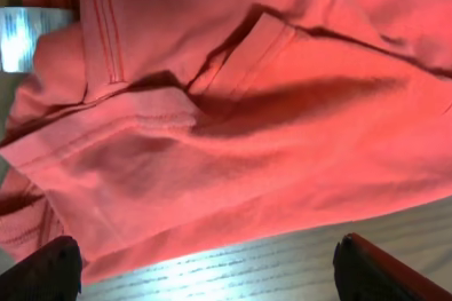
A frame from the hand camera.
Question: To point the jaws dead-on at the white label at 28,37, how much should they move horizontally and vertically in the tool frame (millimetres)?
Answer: Left by 87 millimetres, then up by 30 millimetres

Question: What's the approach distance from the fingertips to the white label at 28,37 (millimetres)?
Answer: 109 millimetres

